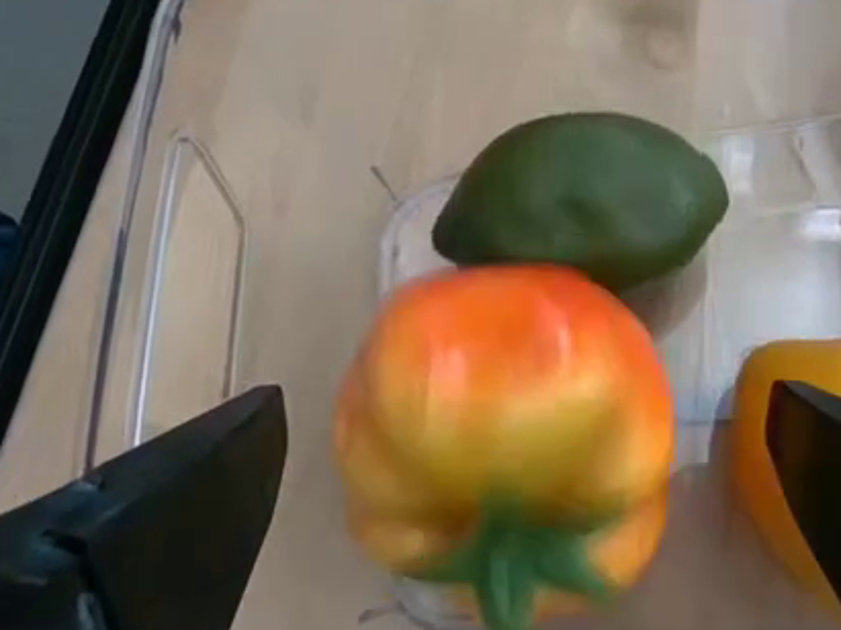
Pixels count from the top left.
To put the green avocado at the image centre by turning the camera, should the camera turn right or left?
right
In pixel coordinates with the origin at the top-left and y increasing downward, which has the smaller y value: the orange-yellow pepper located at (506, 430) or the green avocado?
the green avocado
